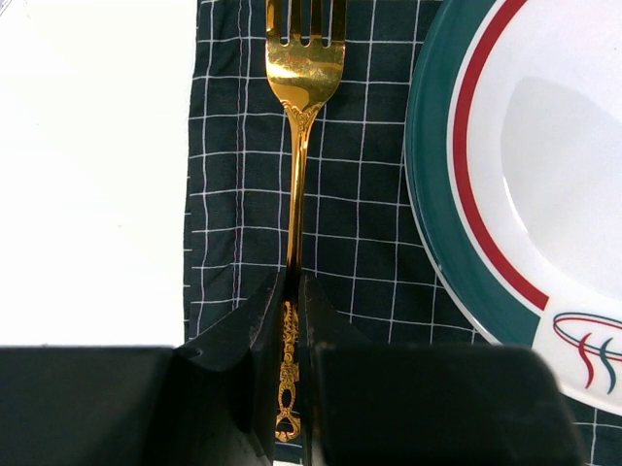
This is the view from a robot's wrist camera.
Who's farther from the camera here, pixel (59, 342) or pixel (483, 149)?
Pixel (59, 342).
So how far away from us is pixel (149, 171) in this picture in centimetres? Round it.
17 centimetres.
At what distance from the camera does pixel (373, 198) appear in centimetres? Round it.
15 centimetres.
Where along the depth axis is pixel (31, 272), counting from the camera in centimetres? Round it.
18 centimetres.
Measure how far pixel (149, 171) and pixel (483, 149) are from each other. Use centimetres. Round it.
14 centimetres.
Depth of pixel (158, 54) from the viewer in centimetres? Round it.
16 centimetres.
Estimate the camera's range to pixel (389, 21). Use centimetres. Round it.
15 centimetres.
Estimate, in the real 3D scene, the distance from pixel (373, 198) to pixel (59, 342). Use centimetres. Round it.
17 centimetres.
